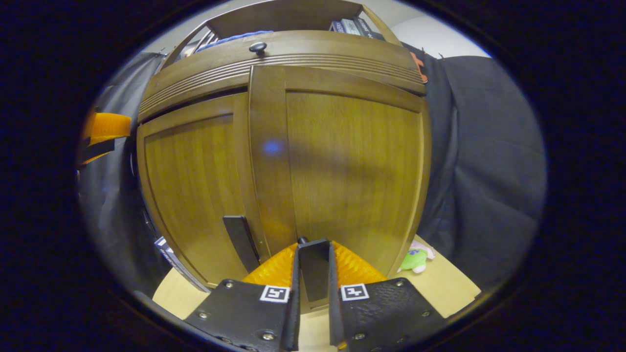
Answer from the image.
Please compare pixel x=340, y=66 and the green plush toy at x=415, y=259 and say which is nearer to the camera.
=> pixel x=340, y=66
Please compare pixel x=379, y=81 and pixel x=411, y=254 and say which is nearer to the camera.
=> pixel x=379, y=81
Please compare pixel x=241, y=229 and pixel x=437, y=219 and say which is nearer to the camera.
=> pixel x=241, y=229
